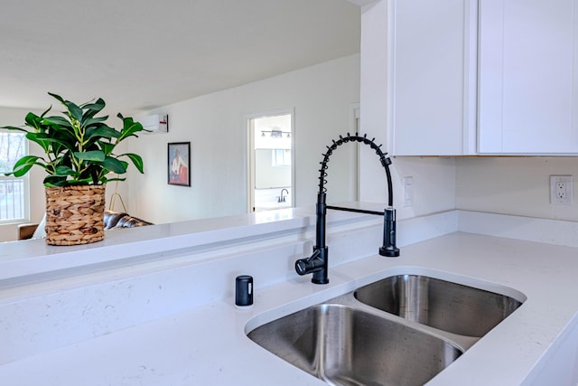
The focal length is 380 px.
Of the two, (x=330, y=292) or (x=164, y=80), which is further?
(x=164, y=80)

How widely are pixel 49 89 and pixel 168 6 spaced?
319cm

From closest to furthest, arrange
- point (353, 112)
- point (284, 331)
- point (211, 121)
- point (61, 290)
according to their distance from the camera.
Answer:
point (61, 290)
point (284, 331)
point (353, 112)
point (211, 121)

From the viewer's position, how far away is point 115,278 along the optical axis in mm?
816

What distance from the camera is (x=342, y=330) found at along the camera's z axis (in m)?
1.03

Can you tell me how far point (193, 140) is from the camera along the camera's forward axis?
5.42 meters

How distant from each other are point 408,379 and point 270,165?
16.5ft

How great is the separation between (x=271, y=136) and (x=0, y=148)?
14.3 ft

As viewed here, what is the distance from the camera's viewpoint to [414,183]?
1697mm

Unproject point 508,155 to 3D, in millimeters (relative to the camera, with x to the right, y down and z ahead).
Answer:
(763, -132, 1308)

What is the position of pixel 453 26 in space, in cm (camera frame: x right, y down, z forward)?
(58, -59, 134)

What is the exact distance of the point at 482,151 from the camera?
1.31 metres

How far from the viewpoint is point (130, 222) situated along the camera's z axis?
402cm

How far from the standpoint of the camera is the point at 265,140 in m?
5.91

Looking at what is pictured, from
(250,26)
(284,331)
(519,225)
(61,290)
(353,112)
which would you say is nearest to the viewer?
(61,290)

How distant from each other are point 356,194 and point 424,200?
5.12 feet

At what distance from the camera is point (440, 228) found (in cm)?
183

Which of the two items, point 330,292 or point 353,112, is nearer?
point 330,292

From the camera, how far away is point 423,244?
1639 mm

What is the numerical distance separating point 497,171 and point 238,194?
3.17m

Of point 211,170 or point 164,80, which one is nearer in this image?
point 164,80

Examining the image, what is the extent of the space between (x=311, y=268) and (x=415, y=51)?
0.96 m

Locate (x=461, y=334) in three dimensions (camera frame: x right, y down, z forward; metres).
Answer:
(0.58, 0.48, 1.27)
